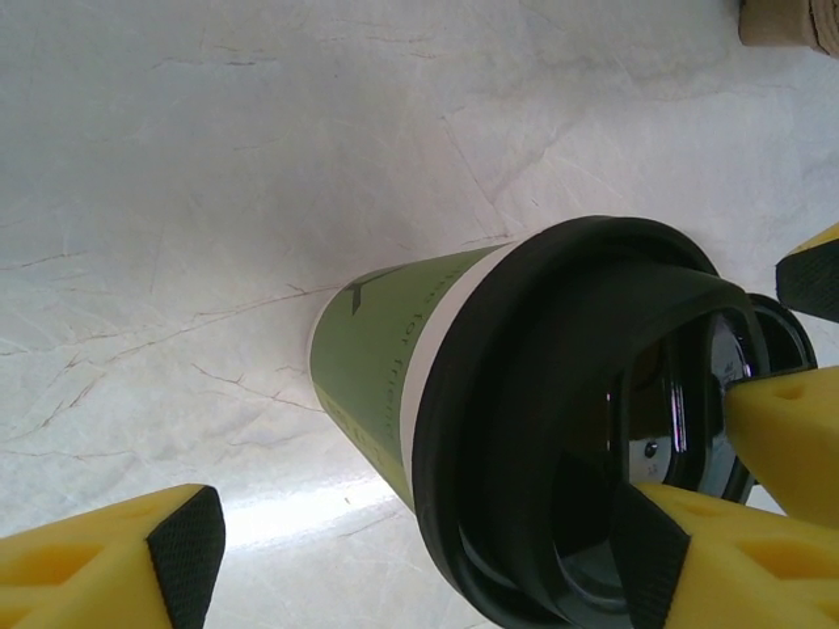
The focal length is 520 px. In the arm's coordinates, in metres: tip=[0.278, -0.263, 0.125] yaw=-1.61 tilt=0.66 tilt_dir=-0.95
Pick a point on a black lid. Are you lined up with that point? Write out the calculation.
Black lid: at (552, 393)
Spot straight below the gripper: (416, 510)
Offset right in the picture ≈ 0.013 m
Offset up in the picture ≈ 0.024 m
Picture right, in the arm's axes = (cos(yaw), sin(yaw)) = (cos(-1.61), sin(-1.61)) = (-0.039, -0.999)
Picture up, in the arm's axes = (-sin(yaw), cos(yaw)) = (0.999, -0.039)
Move = offset right · picture right + offset up · picture up = 0.013 · (-0.039, -0.999) + 0.024 · (0.999, -0.039) = (0.023, -0.014) m
New position = tip + move = (0.278, -0.263) + (0.023, -0.014) = (0.301, -0.277) m
Length of the move = √(0.023² + (-0.014)²) = 0.027 m
Lined up (within 0.02 m)? 0.027 ≥ 0.02, so no
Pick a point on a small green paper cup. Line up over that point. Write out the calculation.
Small green paper cup: at (379, 361)
Spot straight below the gripper: (416, 510)
Offset right in the picture ≈ 0.008 m (as if seen from straight overhead; perspective puts the point's pixel left of the landing spot)
Offset up in the picture ≈ 0.023 m
Picture right, in the arm's axes = (cos(yaw), sin(yaw)) = (cos(-1.61), sin(-1.61)) = (-0.039, -0.999)
Picture up, in the arm's axes = (-sin(yaw), cos(yaw)) = (0.999, -0.039)
Move = offset right · picture right + offset up · picture up = 0.008 · (-0.039, -0.999) + 0.023 · (0.999, -0.039) = (0.023, -0.009) m
New position = tip + move = (0.278, -0.263) + (0.023, -0.009) = (0.301, -0.272) m
Length of the move = √(0.023² + (-0.009)²) = 0.025 m
Already lined up (within 0.02 m)? 0.025 ≥ 0.02, so no
